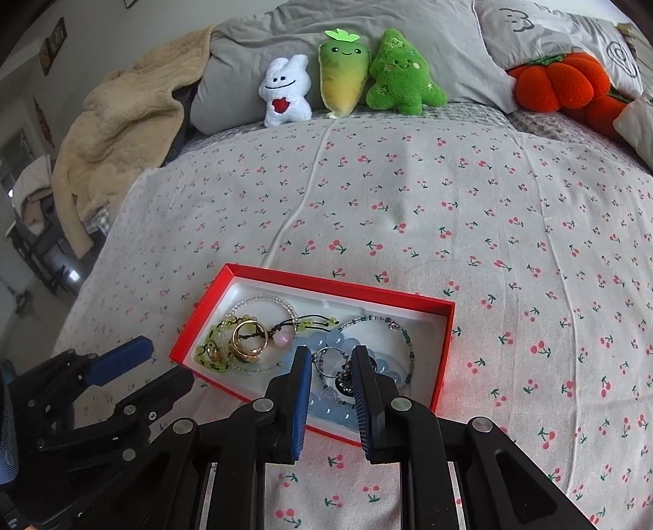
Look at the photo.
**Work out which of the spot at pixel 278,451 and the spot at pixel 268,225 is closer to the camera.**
The spot at pixel 278,451 sits closer.

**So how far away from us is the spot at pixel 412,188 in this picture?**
About 27.7 centimeters from the camera.

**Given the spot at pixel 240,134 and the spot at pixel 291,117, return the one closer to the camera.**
The closer one is the spot at pixel 291,117.

